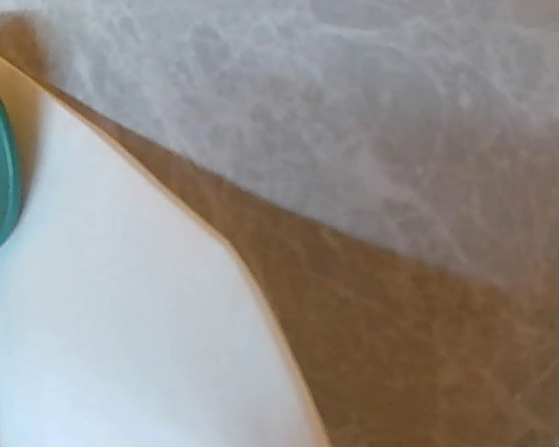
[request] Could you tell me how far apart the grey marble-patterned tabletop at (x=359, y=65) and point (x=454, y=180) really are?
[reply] 2.4 centimetres.
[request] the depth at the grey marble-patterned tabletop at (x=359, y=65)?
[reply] 9.0 centimetres.
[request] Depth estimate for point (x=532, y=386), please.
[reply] 8.4 centimetres.
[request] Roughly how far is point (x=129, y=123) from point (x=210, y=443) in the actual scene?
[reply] 6.1 centimetres.
